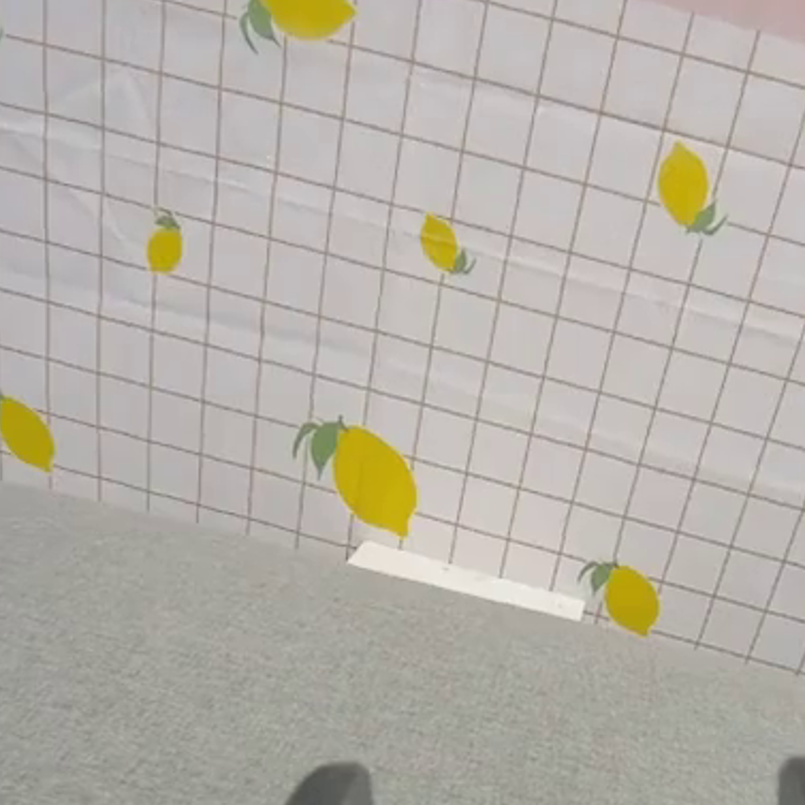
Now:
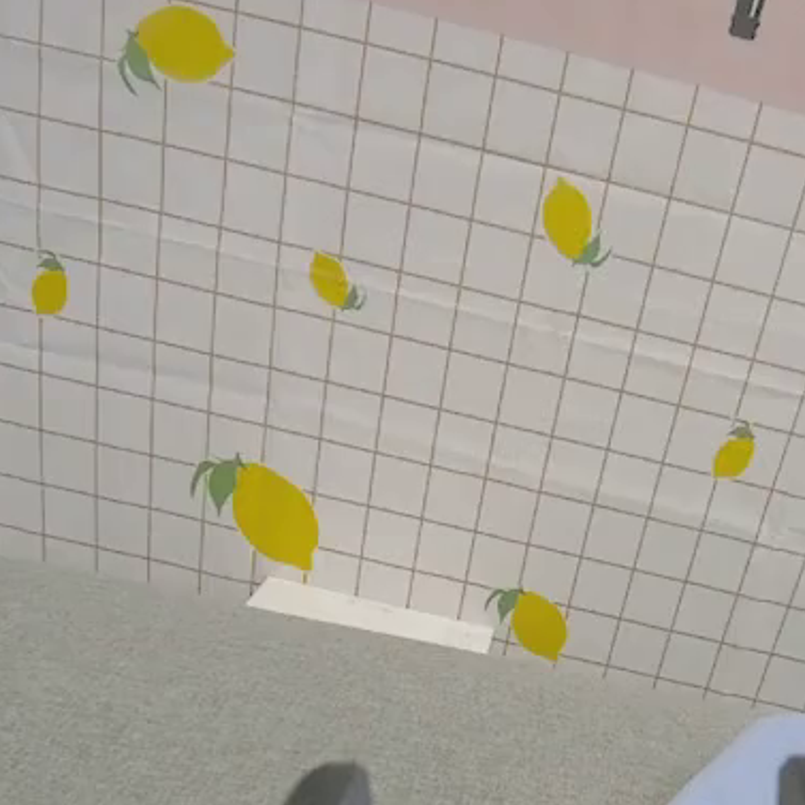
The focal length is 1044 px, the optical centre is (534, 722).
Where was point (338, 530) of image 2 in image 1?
[435, 496]
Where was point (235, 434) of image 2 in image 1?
[339, 397]
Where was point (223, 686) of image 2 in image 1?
[337, 645]
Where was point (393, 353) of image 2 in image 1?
[500, 319]
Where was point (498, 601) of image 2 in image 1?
[592, 573]
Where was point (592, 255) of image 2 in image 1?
[706, 222]
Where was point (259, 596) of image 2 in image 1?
[360, 559]
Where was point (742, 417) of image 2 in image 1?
out of view
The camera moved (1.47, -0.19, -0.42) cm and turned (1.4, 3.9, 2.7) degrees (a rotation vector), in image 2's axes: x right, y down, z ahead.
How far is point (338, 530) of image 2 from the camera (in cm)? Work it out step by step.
Match in image 1: (435, 496)
Lens distortion: small
Corrected for the turn = (435, 496) rotated by (-1.4, -3.9, -2.7) degrees = (353, 527)
Parallax in x = 353 - 338 = 15 px
Pixels from centre = 353 - 534 = -181 px
Depth = (focal length * move right - pixels from centre * move ahead) / parallax = (1044 * 1.47 - (-181) * (-0.42)) / 15 = (1534.68 - 76.02) / 15 = 1458.66 / 15 = 97.2 cm
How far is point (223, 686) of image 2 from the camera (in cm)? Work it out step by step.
Match in image 1: (337, 645)
Lens distortion: small
Corrected for the turn = (337, 645) rotated by (-1.4, -3.9, -2.7) degrees = (260, 681)
Parallax in x = 260 - 223 = 37 px
Pixels from centre = 260 - 534 = -274 px
Depth = (focal length * move right - pixels from centre * move ahead) / parallax = (1044 * 1.47 - (-274) * (-0.42)) / 37 = (1534.68 - 115.08) / 37 = 1419.6 / 37 = 38.4 cm
